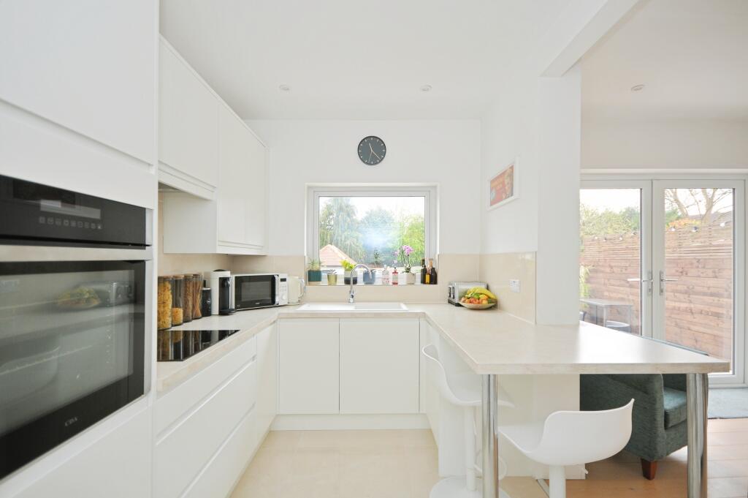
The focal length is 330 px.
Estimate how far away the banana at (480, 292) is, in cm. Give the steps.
Edge pixels: (467, 290), (496, 296)
Physical size ≈ 23.3 cm
Size in pixels = √((496 − 467)² + (296 − 290)²) = 30 px
Distance = focal length × physical size / size in pixels = 330 × 23.3 / 30 = 256.3 cm
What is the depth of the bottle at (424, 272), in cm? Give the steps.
Edge pixels: (424, 258), (423, 284)
Physical size ≈ 24.3 cm
Size in pixels = √((424 − 423)² + (284 − 258)²) = 26 px
Distance = focal length × physical size / size in pixels = 330 × 24.3 / 26 = 308.4 cm
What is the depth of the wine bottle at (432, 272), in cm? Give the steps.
Edge pixels: (430, 258), (434, 284)
Physical size ≈ 25.1 cm
Size in pixels = √((434 − 430)² + (284 − 258)²) = 26 px
Distance = focal length × physical size / size in pixels = 330 × 25.1 / 26 = 318.6 cm
